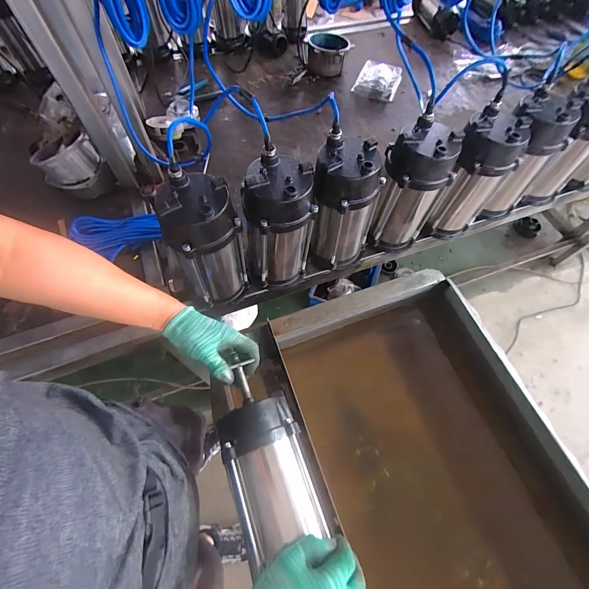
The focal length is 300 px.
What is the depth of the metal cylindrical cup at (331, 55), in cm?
107.7
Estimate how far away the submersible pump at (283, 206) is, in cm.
59.3
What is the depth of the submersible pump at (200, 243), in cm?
56.9
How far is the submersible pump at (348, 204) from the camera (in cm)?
62.8
